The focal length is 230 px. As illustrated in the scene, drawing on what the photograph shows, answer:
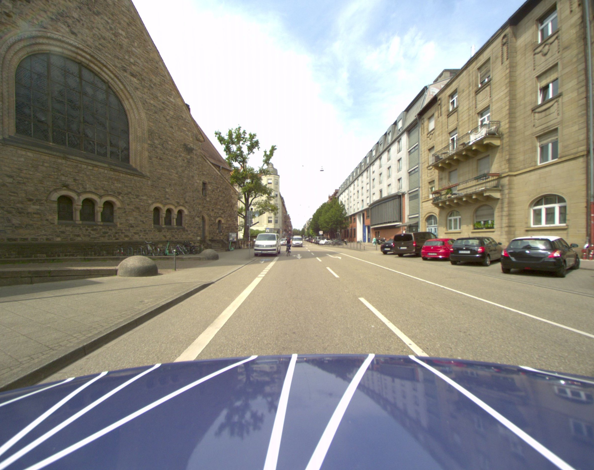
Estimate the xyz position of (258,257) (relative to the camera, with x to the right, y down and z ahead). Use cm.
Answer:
(-315, 185, 1866)

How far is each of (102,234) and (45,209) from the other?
2.82 meters

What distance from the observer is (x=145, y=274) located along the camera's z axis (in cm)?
818

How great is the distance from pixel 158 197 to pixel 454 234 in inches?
992

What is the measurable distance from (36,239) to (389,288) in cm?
1704

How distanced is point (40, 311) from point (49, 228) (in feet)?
35.7

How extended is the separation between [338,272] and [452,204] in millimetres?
15384

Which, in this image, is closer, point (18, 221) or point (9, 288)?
point (9, 288)

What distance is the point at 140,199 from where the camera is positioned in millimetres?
16380

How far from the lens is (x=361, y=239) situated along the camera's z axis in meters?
55.6

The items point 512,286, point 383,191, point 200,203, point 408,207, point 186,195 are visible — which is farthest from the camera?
point 383,191

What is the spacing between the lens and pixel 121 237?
15175 millimetres

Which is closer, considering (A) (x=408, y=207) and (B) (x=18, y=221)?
(B) (x=18, y=221)

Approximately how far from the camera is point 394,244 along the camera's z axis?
17.9 metres

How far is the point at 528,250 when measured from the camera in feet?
29.6

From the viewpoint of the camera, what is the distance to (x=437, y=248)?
557 inches

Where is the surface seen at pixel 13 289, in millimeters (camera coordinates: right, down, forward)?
(-7870, 1509, 6213)

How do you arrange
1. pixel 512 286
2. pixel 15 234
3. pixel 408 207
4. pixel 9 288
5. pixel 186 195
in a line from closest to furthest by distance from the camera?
pixel 9 288
pixel 512 286
pixel 15 234
pixel 186 195
pixel 408 207

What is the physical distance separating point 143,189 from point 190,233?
5065 mm

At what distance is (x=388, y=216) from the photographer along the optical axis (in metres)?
34.3

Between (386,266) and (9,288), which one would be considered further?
(386,266)

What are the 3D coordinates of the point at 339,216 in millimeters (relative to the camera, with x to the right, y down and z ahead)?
(10398, -4341, 55891)

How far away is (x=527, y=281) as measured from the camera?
848 cm
